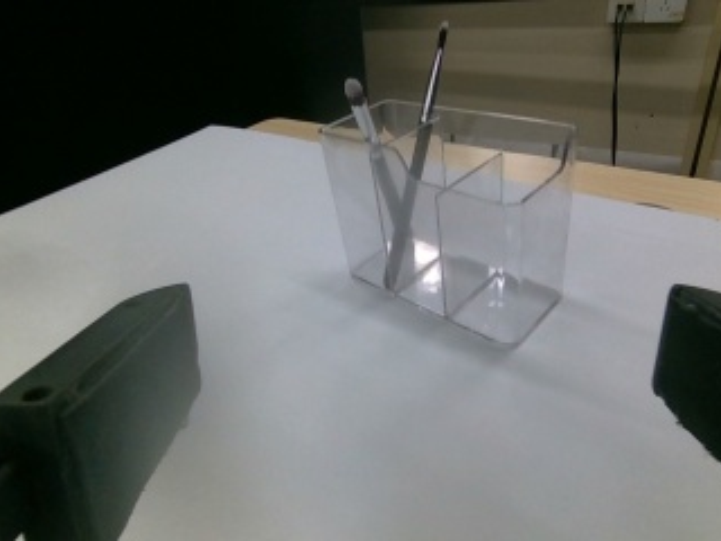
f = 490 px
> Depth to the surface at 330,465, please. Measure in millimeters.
It's 214 millimetres away.
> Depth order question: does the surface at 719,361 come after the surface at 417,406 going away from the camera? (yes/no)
no
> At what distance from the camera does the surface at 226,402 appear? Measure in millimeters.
That's 254 millimetres.
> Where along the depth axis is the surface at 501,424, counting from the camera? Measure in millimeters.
It's roughly 215 millimetres from the lens.
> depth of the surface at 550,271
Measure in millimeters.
It's roughly 250 millimetres from the lens.
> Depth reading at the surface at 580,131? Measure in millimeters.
Estimated at 1367 millimetres.
